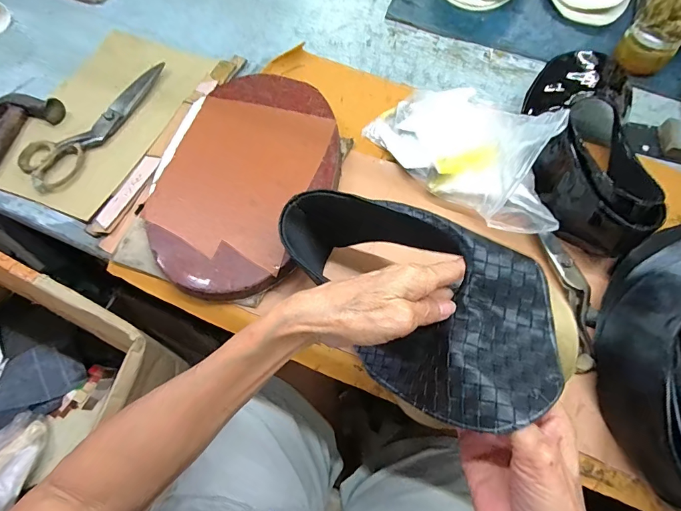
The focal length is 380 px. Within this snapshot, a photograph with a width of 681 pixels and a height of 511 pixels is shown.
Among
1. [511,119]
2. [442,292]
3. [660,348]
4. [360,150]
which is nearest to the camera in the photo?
[442,292]

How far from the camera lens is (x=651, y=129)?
1.666 ft

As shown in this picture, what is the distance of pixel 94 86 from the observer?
52.4cm

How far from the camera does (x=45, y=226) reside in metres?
0.436

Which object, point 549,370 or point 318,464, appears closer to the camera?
point 549,370

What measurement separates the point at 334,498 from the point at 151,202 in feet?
1.461

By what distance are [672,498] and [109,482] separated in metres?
0.398

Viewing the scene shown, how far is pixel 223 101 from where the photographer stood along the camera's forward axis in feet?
1.605

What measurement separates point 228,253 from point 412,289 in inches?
8.53

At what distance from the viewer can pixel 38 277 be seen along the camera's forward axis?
1.285 ft

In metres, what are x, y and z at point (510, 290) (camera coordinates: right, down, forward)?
(0.121, 0.025, 0.277)

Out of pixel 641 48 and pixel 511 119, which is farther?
pixel 641 48

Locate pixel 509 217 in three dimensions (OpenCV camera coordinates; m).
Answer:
(0.180, -0.041, 0.412)

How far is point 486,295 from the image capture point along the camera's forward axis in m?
0.278

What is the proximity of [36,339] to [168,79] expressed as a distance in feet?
1.412

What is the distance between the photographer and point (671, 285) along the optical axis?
354mm

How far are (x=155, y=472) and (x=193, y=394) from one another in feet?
0.188

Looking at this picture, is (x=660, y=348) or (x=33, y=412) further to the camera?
(x=33, y=412)

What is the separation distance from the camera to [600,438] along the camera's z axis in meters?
0.341

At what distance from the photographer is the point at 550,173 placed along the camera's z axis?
44.9 cm

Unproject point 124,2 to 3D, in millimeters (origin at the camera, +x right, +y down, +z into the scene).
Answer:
(-362, -424, 637)

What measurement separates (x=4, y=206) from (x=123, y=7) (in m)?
0.403

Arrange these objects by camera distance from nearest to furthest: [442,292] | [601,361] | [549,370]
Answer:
1. [549,370]
2. [442,292]
3. [601,361]
